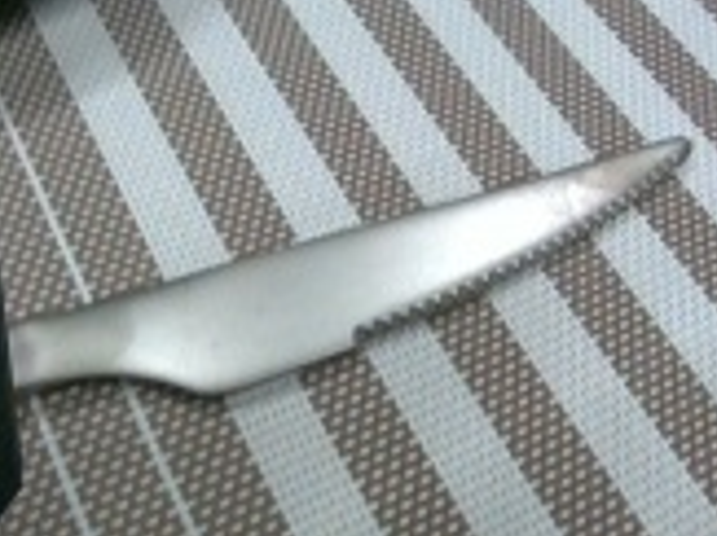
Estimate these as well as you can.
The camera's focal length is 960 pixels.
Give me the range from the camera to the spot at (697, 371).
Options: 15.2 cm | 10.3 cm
15.2 cm
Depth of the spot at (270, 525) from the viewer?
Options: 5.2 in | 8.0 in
5.2 in
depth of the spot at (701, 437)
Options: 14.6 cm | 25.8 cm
14.6 cm
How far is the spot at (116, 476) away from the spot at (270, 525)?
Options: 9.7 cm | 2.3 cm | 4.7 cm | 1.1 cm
2.3 cm
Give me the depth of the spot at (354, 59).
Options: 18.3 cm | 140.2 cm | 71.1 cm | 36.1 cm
18.3 cm
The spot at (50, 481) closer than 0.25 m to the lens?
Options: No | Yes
Yes
